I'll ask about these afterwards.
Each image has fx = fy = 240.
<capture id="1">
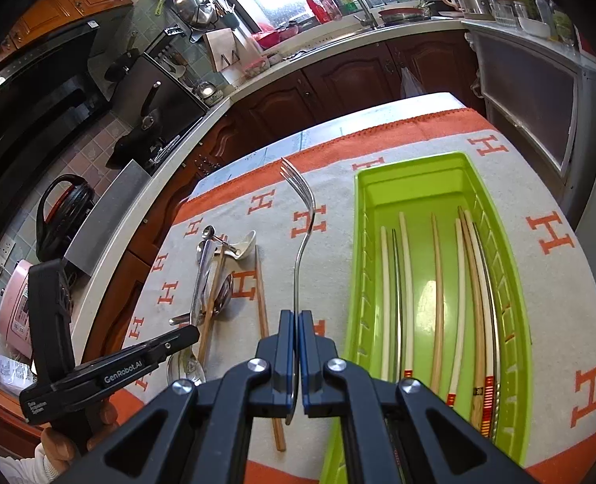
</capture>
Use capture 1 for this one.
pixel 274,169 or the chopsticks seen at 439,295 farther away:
pixel 274,169
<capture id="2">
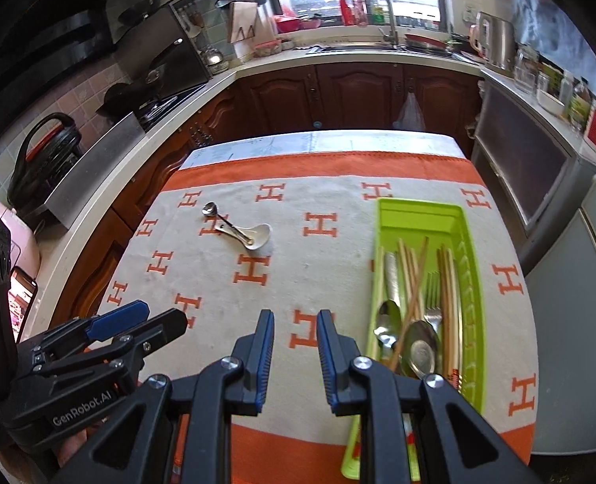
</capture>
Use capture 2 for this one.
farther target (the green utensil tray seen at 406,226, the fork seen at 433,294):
the green utensil tray
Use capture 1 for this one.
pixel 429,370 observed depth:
13.4 cm
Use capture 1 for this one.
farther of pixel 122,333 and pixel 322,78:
pixel 322,78
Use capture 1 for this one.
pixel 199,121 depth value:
85.6 cm
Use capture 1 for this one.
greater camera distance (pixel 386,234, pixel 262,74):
pixel 262,74
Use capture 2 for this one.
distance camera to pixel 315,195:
37.3 cm
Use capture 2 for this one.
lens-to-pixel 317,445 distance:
16.8 cm
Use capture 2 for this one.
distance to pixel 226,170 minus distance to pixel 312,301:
20.6 cm
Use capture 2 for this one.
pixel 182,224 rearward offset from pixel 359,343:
17.1 cm
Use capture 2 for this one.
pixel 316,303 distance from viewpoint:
26.5 cm
